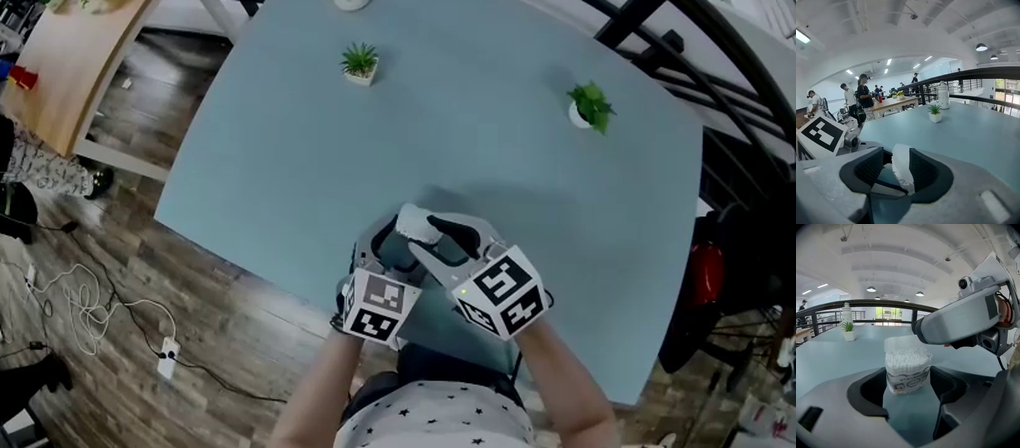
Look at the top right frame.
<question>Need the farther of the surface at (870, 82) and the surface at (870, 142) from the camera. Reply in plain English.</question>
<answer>The surface at (870, 82) lies farther out.</answer>
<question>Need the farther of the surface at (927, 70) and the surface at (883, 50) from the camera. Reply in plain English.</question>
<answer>The surface at (927, 70) lies farther out.</answer>
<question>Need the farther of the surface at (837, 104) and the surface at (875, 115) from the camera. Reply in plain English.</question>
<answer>The surface at (837, 104) lies farther out.</answer>
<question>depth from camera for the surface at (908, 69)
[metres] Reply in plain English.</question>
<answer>The camera is 5.20 m from the surface at (908, 69).</answer>
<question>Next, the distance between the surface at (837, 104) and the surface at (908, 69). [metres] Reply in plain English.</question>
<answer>approx 5.66 m</answer>
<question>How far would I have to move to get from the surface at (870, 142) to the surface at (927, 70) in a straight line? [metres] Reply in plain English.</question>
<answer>Roughly 6.65 m in a straight line.</answer>
